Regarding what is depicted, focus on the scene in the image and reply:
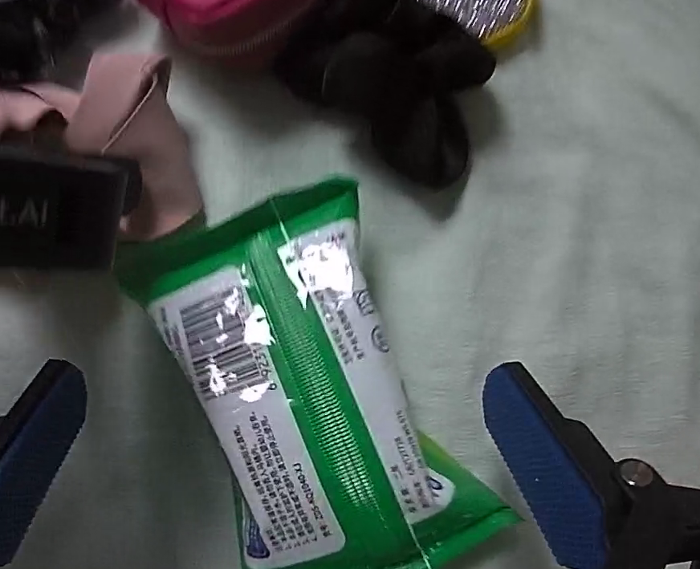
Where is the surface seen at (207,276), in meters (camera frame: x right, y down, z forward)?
(-0.037, -0.002, 0.125)

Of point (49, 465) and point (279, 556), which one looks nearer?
point (49, 465)

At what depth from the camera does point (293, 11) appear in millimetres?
136

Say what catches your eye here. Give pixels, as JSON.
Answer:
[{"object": "slippery green wipes pack", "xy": [303, 404]}]

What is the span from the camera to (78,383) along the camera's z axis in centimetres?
10.1

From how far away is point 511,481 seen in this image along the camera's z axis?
13.5 cm

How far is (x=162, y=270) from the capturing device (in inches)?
5.02

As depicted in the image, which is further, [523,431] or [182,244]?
[182,244]

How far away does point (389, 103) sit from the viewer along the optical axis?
14.0 cm

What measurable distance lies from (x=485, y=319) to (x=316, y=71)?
3.62 inches

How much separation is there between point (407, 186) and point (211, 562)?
0.432ft

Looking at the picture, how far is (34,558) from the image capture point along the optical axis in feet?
0.408

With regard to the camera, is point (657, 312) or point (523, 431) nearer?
point (523, 431)

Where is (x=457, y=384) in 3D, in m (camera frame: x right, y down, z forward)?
(0.032, 0.029, 0.142)

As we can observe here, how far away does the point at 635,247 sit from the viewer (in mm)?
151

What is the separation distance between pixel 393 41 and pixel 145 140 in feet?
0.267

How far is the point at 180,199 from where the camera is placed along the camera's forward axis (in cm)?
14.4

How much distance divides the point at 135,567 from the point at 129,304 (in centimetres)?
8.6
